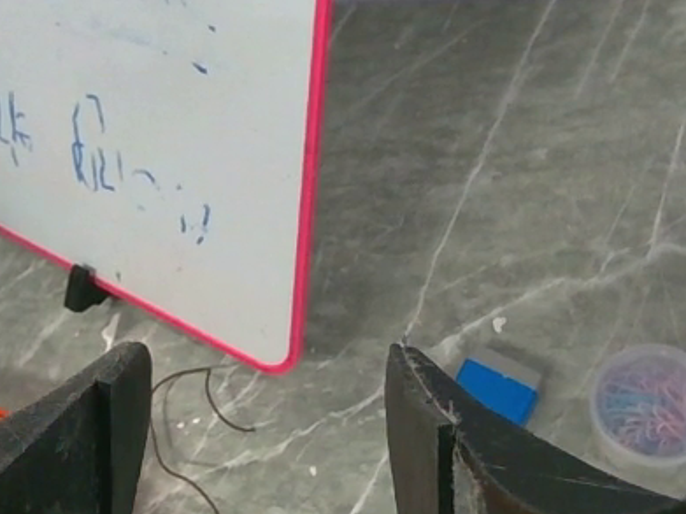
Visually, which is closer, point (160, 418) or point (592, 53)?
point (160, 418)

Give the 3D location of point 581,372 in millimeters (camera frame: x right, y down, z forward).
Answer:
(135, 66, 441)

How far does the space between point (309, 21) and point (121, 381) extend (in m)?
0.248

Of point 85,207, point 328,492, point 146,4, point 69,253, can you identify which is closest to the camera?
point 146,4

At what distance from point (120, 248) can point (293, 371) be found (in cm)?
13.5

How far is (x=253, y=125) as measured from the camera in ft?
1.236

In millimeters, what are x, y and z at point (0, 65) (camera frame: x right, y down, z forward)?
(-218, -122, 472)

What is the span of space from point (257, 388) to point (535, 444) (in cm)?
40.2

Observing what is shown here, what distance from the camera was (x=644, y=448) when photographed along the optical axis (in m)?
0.370

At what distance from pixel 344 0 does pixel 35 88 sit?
25.9 cm

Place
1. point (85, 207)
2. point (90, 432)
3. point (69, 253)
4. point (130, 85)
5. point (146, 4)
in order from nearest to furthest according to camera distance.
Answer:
point (90, 432) < point (146, 4) < point (130, 85) < point (85, 207) < point (69, 253)

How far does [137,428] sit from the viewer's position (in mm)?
134

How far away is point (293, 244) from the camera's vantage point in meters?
0.393

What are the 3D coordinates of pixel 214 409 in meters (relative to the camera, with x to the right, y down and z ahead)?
(-0.082, 0.097, 0.480)

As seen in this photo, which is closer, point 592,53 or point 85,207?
point 85,207

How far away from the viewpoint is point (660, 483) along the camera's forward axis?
40.4 cm

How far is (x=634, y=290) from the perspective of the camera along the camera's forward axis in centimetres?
45.5

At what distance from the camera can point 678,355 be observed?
0.382 meters

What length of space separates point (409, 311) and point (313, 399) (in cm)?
8.1

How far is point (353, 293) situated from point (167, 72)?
0.184 meters

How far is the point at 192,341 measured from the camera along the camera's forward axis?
0.506m

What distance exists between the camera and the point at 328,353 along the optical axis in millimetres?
481

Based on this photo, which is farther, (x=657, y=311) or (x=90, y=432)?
(x=657, y=311)
